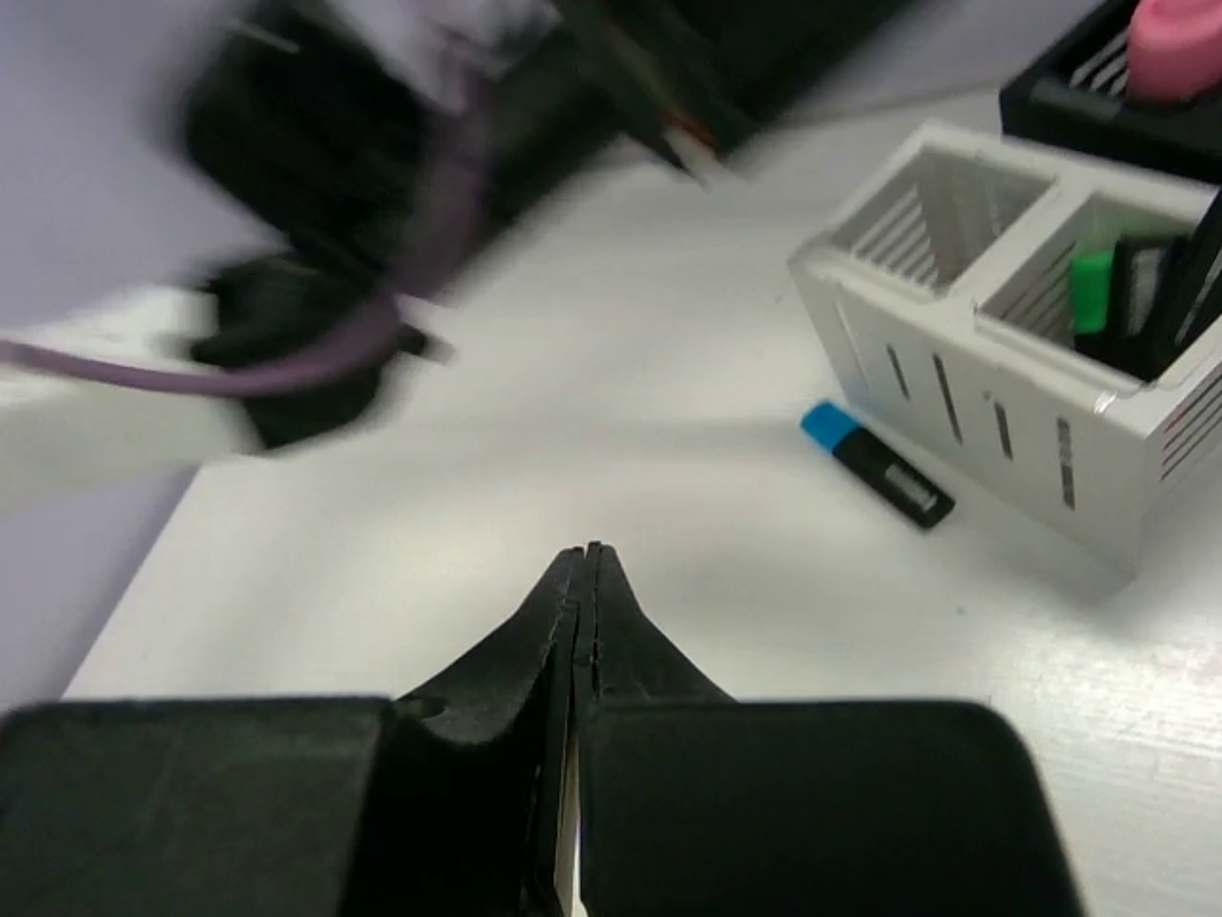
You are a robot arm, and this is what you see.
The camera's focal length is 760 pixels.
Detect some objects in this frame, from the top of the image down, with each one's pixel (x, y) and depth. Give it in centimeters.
black plastic tray: [1074, 96], 34.1 cm
white plastic basket: [938, 302], 32.1 cm
black and blue marker: [865, 455], 42.8 cm

